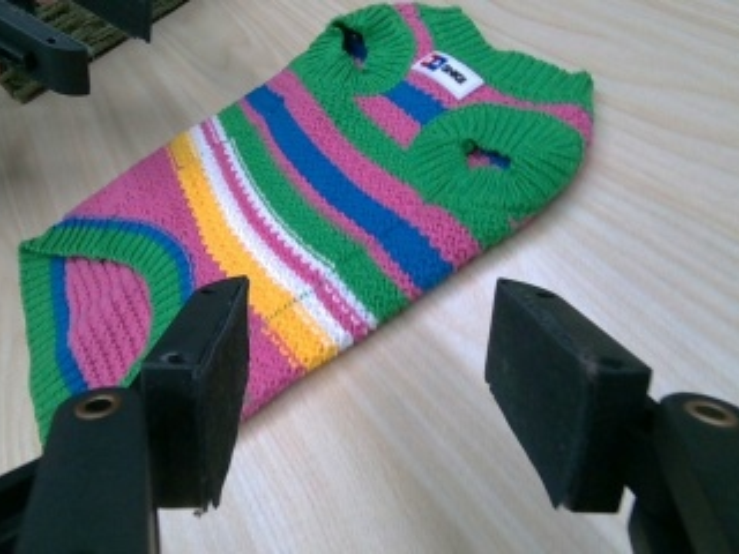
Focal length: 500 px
**Question:** Tell me the distance from the viewpoint to the point at (x=386, y=264). I need it in metres.
**Answer:** about 0.186 m

**Question:** Tell me which of the point at (x=144, y=518) and the point at (x=215, y=379) is more distant from the lens.
**Answer:** the point at (x=215, y=379)

**Question:** Out of the point at (x=539, y=220) and the point at (x=165, y=146), which one is the farther away?
**Answer:** the point at (x=165, y=146)

**Question:** Give me the range from the camera to the point at (x=585, y=518). I need it in metres.
**Answer:** about 0.142 m

**Question:** If you stretched a string from the point at (x=386, y=264) straight to the point at (x=165, y=146), how long would it be? I need it in metres.
**Answer:** about 0.153 m

**Question:** The point at (x=91, y=215) is how far from the camera? I need it in metres.
**Answer:** about 0.246 m

